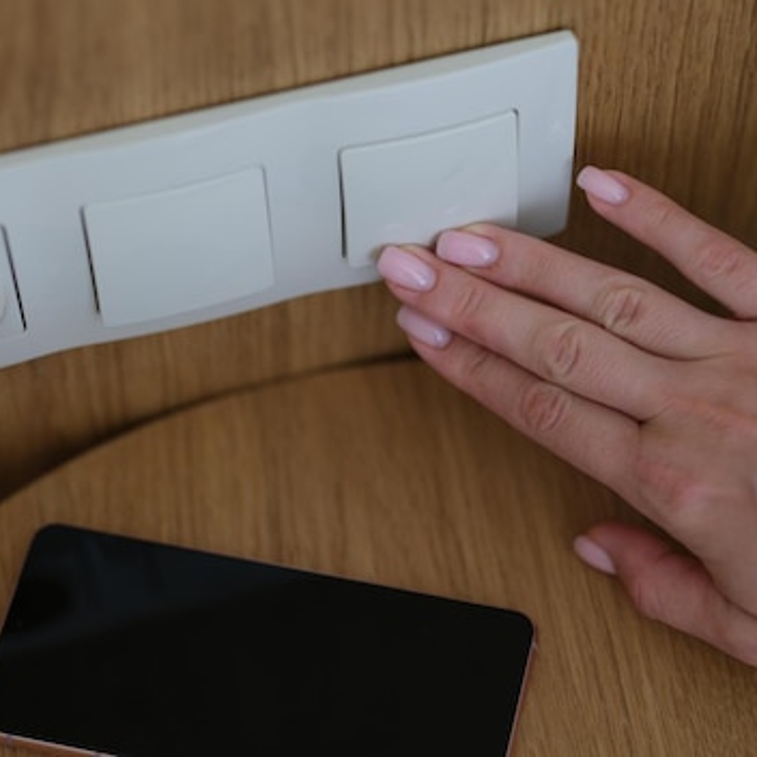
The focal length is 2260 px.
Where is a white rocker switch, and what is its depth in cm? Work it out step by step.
Position in the image: (179, 248)
Edge pixels: (93, 276), (267, 220)
Span in pixels = sqrt((267 - 93)^2 + (276 - 220)^2) = 183 px
Real span ≈ 4.9 cm
Distance = focal length * real span / span in pixels = 2260 * 4.9 / 183 = 60.5 cm
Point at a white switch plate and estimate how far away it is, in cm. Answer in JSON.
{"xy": [173, 213], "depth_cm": 60.2}
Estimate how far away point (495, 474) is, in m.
0.65
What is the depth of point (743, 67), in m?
0.63
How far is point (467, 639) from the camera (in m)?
0.61
